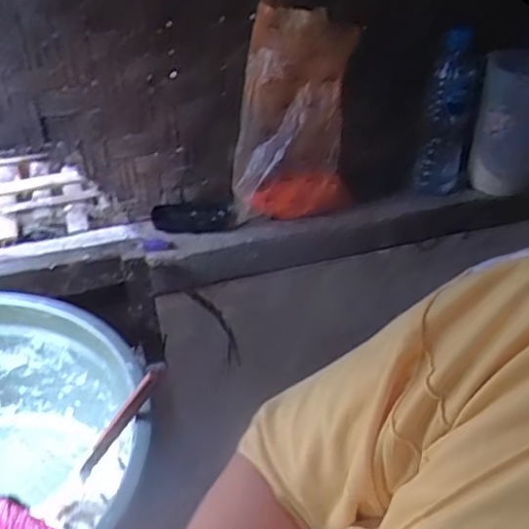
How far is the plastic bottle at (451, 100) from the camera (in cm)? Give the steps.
Opposite edges: (466, 26), (433, 195)
Real size ≈ 24.5 cm
Size in the image = √((466 - 433)² + (195 - 26)²) = 172 px
Focal length ≈ 620 px
Depth = focal length × real size / size in the image = 620 × 24.5 / 172 = 88.3 cm
